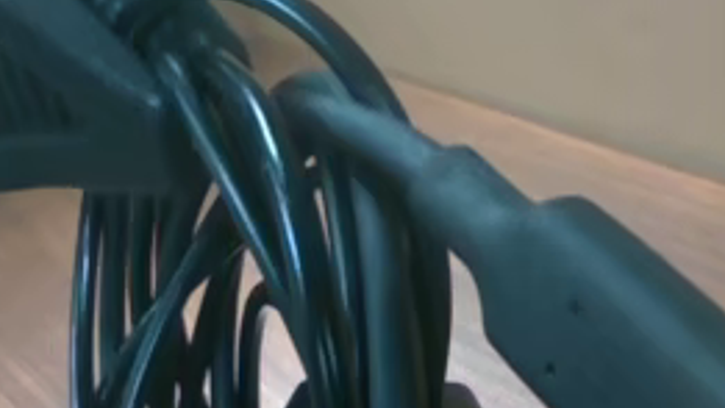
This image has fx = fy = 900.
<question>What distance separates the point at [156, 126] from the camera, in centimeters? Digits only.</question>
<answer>10.7</answer>
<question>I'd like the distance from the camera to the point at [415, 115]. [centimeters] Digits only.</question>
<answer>88.7</answer>
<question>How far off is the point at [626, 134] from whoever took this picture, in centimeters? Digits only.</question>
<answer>74.8</answer>
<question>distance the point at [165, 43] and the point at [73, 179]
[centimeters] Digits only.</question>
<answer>2.6</answer>
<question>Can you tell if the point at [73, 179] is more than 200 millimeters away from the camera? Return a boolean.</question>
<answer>false</answer>
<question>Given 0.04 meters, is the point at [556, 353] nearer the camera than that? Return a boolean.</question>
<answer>false</answer>
